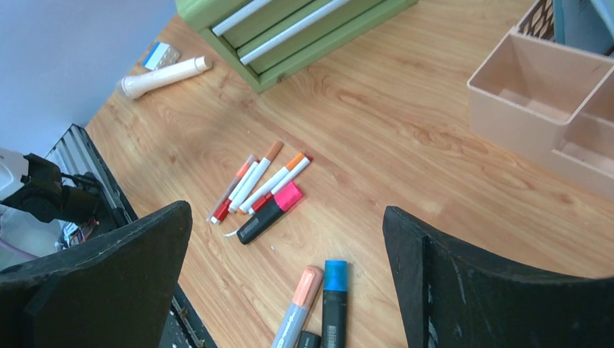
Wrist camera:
> Depth of the spot at pixel (491,83) from the viewer?
The depth at the spot at pixel (491,83) is 32.4 cm.
> Depth of the spot at pixel (217,93) from the viewer?
The depth at the spot at pixel (217,93) is 58.8 cm.
> Depth of the spot at pixel (592,62) from the viewer?
The depth at the spot at pixel (592,62) is 26.0 cm.
